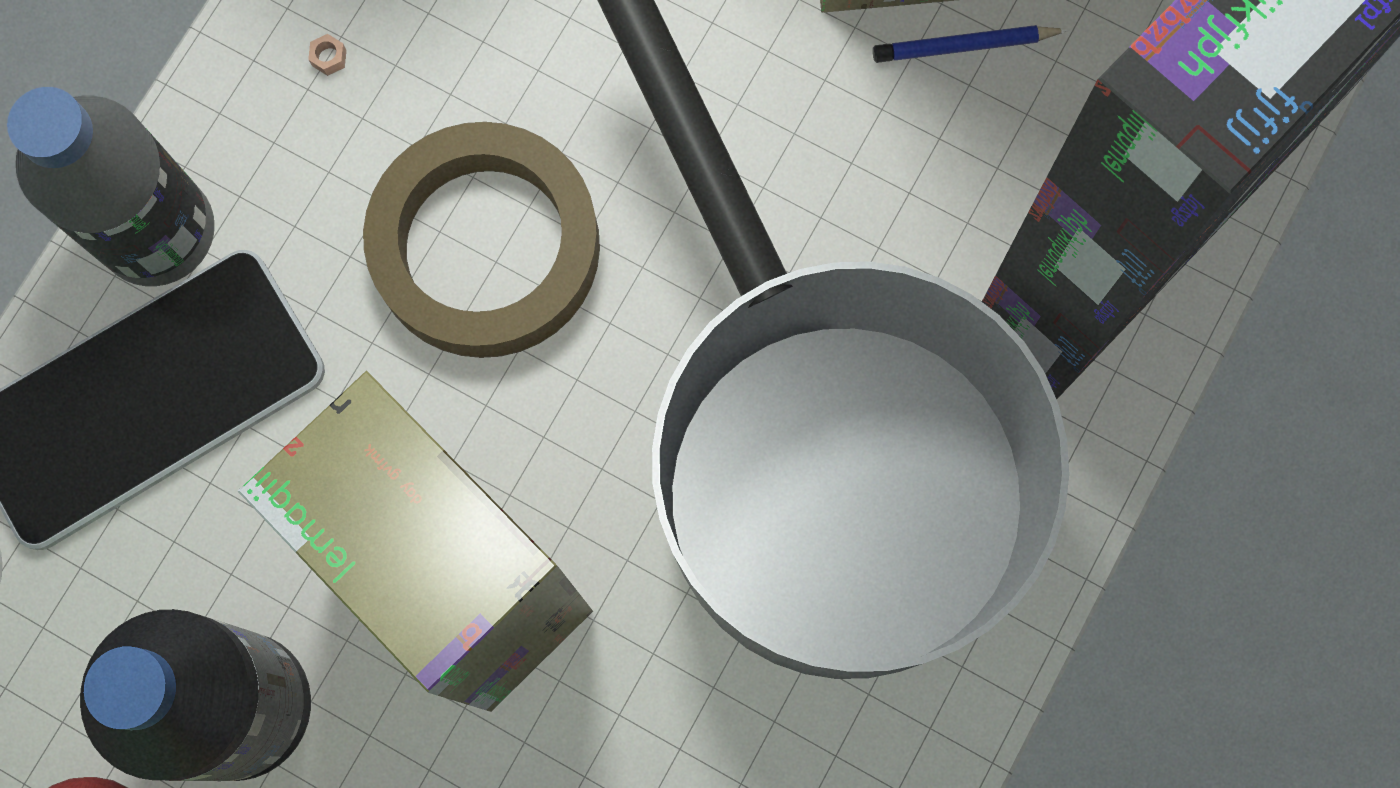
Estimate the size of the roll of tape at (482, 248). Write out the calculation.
Physical span ~ 11.1 cm
Opposite edges: (452, 126), (509, 354)
Apparent span = sqrt((509 - 452)**2 + (354 - 126)**2) = 235 px
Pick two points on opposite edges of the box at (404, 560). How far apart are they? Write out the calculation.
Physical span ~ 6.4 cm
Opposite edges: (352, 612), (480, 487)
Apparent span = sqrt((480 - 352)**2 + (612 - 487)**2) = 179 px
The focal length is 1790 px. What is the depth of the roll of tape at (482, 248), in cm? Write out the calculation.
Depth = focal length * physical span / apparent span = 1790 * 11.1 / 235 = 84.5 cm
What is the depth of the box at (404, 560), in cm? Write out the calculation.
Depth = focal length * physical span / apparent span = 1790 * 6.4 / 179 = 64.0 cm
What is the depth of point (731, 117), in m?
0.862
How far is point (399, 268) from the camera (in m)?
0.823
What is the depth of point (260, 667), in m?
0.727
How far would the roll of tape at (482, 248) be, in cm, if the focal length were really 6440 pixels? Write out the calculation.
Depth = focal length * physical span / apparent span = 6440 * 11.1 / 235 = 304.2 cm
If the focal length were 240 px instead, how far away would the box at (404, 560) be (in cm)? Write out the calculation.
Depth = focal length * physical span / apparent span = 240 * 6.4 / 179 = 8.6 cm
